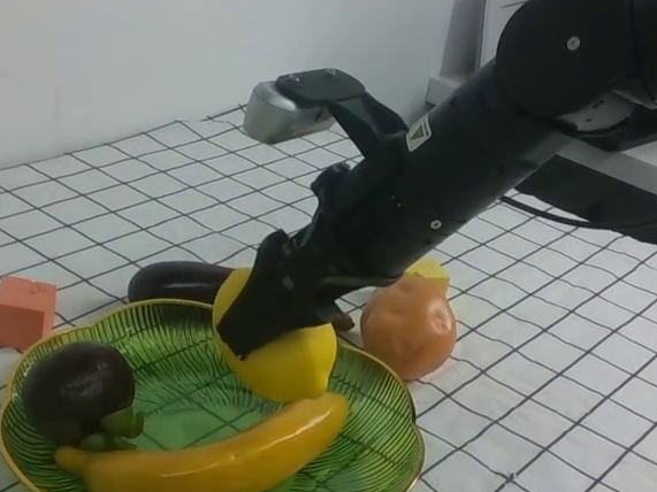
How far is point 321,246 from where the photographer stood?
55.3cm

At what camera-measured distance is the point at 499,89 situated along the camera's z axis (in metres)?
0.490

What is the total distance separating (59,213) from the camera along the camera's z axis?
2.938 feet

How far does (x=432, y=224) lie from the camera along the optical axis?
1.752ft

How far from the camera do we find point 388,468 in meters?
0.622

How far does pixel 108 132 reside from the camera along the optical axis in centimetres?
103.8

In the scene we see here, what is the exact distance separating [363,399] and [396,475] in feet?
0.262

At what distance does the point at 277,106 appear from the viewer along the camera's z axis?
0.514 metres

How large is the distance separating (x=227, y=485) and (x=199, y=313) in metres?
0.177

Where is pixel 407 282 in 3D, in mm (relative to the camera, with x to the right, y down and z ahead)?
(58, 26, 752)

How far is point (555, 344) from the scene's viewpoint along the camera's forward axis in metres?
0.822

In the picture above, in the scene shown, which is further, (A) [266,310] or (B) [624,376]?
(B) [624,376]

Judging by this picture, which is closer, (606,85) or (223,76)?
(606,85)

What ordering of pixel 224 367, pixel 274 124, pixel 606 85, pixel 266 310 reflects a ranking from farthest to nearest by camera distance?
pixel 224 367
pixel 266 310
pixel 274 124
pixel 606 85

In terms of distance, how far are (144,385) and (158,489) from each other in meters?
0.138

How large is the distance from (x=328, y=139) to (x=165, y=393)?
525 millimetres

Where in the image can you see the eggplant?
[175, 282]

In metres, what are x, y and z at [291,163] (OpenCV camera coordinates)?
(-0.038, -0.084, 1.074)
